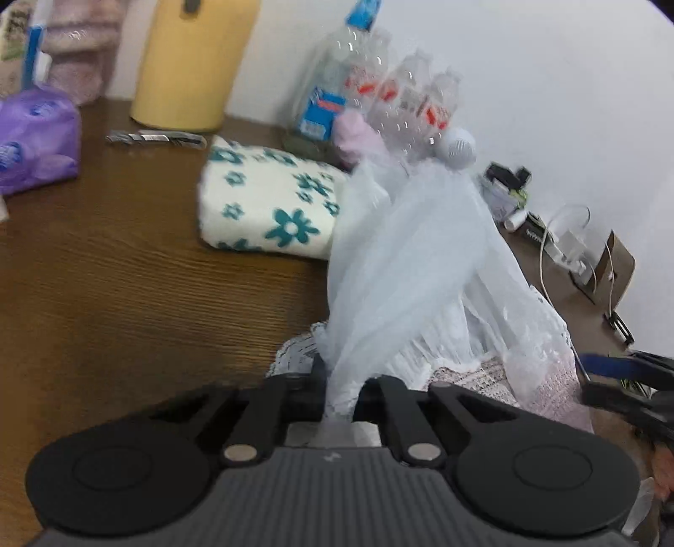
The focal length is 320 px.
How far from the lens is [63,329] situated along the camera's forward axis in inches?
4.92

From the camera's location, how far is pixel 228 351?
0.547 ft

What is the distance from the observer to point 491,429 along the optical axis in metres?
0.065

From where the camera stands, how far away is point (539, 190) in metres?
0.649

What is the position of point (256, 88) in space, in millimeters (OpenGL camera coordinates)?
(-126, 322, -430)

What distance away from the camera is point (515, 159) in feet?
1.954

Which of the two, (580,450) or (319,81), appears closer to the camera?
(580,450)

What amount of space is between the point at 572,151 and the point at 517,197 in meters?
0.230

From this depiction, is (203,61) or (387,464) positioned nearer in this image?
(387,464)

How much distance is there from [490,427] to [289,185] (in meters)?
0.209

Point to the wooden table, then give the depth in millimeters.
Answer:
(127, 295), 160 millimeters

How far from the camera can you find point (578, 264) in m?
0.693

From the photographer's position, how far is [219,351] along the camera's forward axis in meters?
0.164

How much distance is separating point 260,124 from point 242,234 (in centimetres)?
34.7

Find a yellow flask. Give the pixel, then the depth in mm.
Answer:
[190, 63], 276 mm

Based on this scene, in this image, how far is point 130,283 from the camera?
16.7cm

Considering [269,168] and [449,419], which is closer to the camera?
[449,419]

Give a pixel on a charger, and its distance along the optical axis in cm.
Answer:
(565, 248), 64.1 cm

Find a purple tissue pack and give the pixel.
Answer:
(34,143)

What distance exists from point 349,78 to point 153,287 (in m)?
0.391

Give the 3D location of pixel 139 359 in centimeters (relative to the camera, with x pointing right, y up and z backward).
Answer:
(-10.1, -3.7, -13.9)
